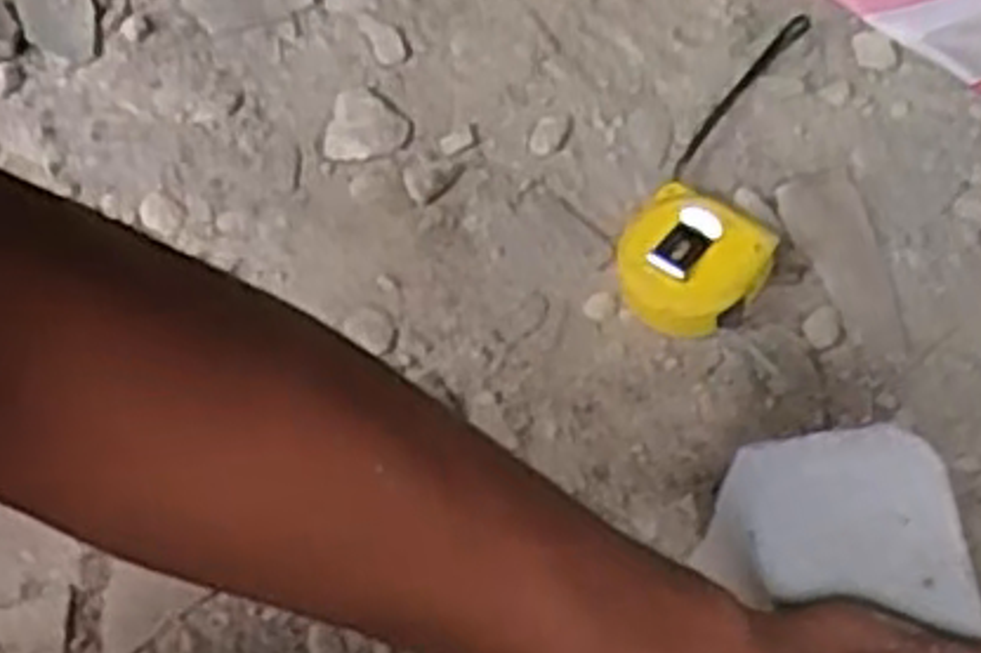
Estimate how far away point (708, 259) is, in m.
0.703
